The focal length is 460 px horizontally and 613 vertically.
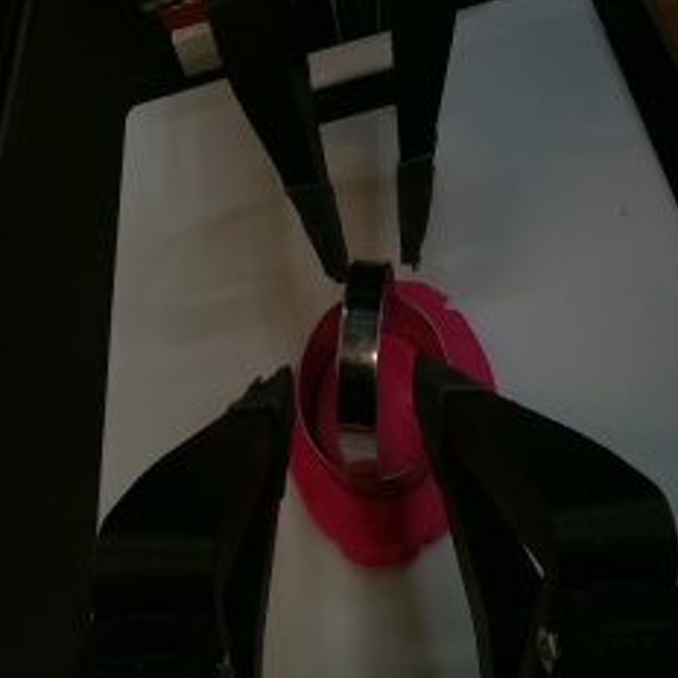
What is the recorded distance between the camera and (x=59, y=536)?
207mm

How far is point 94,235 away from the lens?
257mm

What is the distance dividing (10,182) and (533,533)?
0.324 metres

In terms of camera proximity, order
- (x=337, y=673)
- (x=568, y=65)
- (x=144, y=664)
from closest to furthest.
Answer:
(x=144, y=664) → (x=337, y=673) → (x=568, y=65)

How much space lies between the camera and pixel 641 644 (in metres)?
0.066

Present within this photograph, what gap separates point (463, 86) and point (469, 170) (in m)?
0.044

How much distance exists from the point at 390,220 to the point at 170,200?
4.85 inches

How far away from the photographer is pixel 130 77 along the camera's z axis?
11.48 inches

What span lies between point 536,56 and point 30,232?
0.298 meters

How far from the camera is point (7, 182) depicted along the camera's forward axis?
0.906ft

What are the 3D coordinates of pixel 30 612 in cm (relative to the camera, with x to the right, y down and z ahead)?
(-13.6, 9.0, 19.7)

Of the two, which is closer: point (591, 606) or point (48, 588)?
point (591, 606)

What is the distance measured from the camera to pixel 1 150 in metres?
0.284

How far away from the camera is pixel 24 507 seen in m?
0.212

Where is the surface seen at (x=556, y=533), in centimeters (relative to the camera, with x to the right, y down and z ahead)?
(3.4, 2.3, 7.1)

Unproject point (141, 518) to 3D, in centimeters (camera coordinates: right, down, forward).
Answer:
(-3.2, 2.2, 7.3)

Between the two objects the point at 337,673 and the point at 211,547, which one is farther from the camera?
the point at 337,673

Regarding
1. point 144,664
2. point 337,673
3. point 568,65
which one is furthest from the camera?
point 568,65

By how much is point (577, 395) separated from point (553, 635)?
0.446 feet

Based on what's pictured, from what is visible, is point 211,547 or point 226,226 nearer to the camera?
point 211,547

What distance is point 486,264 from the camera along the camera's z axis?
215 mm

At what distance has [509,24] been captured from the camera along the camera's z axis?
258 mm
